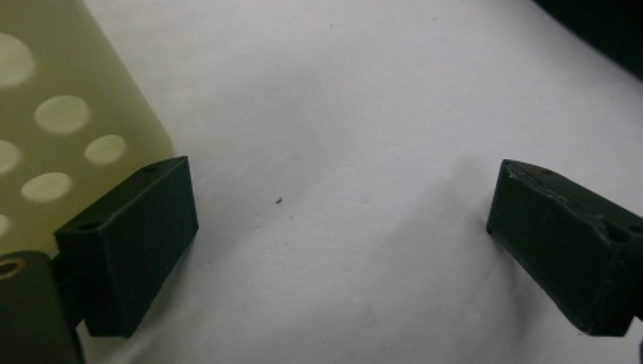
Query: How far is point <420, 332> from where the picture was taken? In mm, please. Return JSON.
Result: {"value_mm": 87}
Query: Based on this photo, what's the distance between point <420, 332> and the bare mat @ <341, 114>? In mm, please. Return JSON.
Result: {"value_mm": 73}
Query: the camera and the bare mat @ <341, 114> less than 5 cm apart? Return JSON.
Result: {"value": false}
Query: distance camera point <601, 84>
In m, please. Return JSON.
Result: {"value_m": 0.12}
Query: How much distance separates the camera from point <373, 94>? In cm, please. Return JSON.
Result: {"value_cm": 12}
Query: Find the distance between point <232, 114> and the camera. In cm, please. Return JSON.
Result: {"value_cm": 11}
